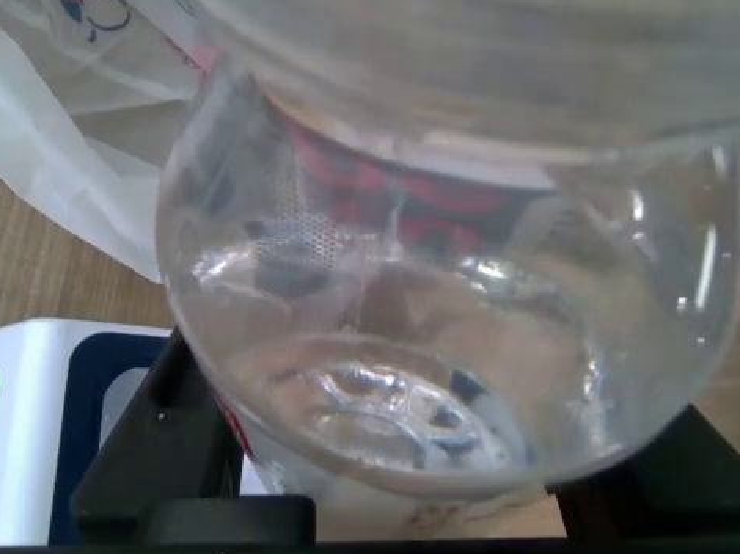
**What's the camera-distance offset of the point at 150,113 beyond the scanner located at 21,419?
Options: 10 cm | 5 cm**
10 cm

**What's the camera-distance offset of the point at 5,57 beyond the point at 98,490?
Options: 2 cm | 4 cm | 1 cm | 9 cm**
9 cm

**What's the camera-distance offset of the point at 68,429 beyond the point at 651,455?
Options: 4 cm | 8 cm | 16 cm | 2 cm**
8 cm

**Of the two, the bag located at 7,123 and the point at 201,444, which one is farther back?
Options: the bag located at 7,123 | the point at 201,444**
the bag located at 7,123

